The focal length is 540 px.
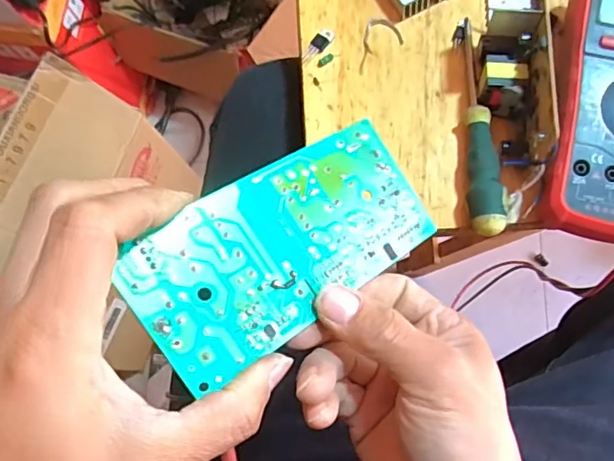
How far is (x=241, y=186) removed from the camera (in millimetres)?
253

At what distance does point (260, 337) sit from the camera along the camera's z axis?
239 mm

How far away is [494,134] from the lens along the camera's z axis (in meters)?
0.346

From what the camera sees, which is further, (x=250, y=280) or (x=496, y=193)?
(x=496, y=193)

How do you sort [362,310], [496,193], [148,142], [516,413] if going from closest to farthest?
[362,310]
[496,193]
[516,413]
[148,142]

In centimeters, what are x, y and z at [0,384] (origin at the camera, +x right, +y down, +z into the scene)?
(-9.8, 5.1, 19.6)

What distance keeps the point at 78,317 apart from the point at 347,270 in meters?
0.114

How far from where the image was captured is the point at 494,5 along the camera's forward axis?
320mm

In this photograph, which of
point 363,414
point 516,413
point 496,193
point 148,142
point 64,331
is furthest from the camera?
point 148,142

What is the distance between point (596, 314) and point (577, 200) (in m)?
0.257

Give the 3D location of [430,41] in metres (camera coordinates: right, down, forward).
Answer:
(0.088, -0.132, 0.373)

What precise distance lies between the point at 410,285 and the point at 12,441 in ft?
0.580

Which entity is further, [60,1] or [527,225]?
[60,1]

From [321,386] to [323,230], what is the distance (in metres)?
0.075

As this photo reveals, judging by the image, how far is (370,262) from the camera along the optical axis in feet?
0.877

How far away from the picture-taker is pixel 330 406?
0.233 metres

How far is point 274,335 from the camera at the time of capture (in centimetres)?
24.1

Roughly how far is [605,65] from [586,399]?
287 mm

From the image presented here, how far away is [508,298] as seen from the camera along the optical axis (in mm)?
829

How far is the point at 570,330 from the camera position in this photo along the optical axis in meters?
0.498

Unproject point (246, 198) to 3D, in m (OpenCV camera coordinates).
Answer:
(-0.025, -0.014, 0.253)

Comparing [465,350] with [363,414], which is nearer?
[465,350]

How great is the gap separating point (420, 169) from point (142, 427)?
22.3cm
